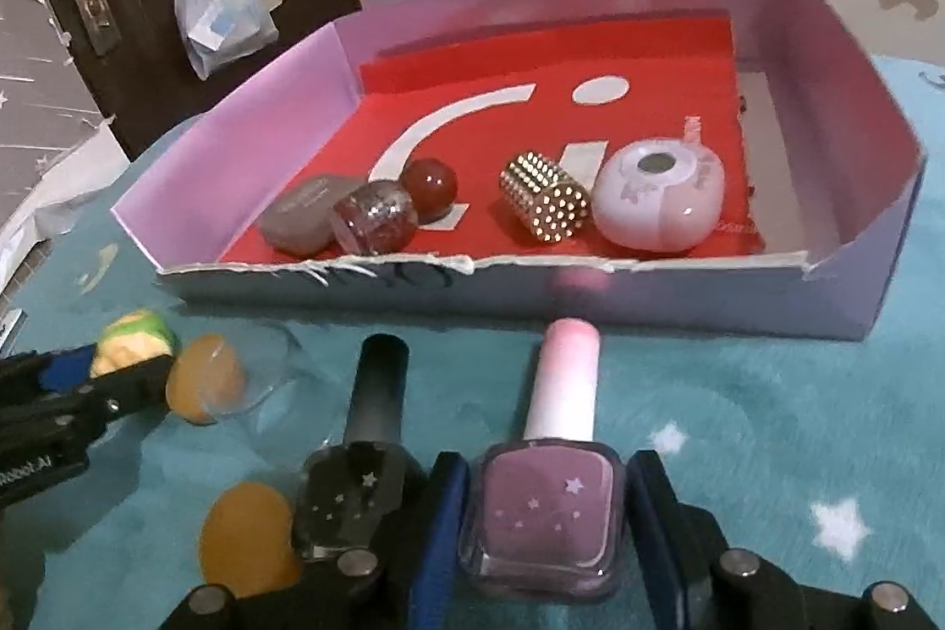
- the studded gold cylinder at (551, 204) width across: 1.0 inches.
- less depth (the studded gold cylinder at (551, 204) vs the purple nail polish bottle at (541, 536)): The purple nail polish bottle.
